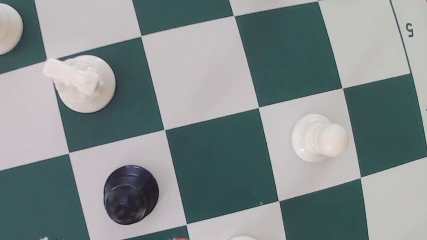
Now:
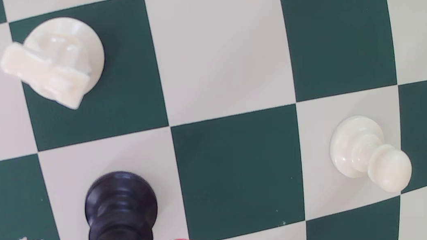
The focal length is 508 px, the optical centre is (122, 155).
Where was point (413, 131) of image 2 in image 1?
[363, 124]
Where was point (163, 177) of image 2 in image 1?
[162, 169]
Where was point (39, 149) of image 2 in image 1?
[70, 150]
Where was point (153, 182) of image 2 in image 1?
[155, 173]
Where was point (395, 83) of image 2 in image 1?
[340, 87]
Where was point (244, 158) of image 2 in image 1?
[223, 152]
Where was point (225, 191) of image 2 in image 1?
[211, 178]
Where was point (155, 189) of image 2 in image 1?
[157, 178]
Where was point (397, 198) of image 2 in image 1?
[358, 180]
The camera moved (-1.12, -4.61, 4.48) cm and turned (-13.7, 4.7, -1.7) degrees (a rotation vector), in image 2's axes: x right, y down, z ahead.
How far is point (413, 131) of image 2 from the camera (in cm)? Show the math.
In image 1: (363, 124)
Lens distortion: too large to triangulate
Depth by eye ≈ 13.8 cm
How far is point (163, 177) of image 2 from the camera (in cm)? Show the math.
In image 1: (162, 169)
Lens distortion: small
Without the rotation = (162, 169) rotated by (13.7, -4.7, 1.7) degrees = (122, 47)
Shift in y = 47 − 177 = -130 px
Pixels from centre = 47 − 155 = -108 px
Depth = (focal length × move down − pixels from centre × move ahead) ÷ shift = (508 × (-4.61) − (-108) × 4.48) ÷ (-130) = (-2341.88 − (-483.84)) ÷ (-130) = -1858.04 ÷ (-130) = 14.3 cm
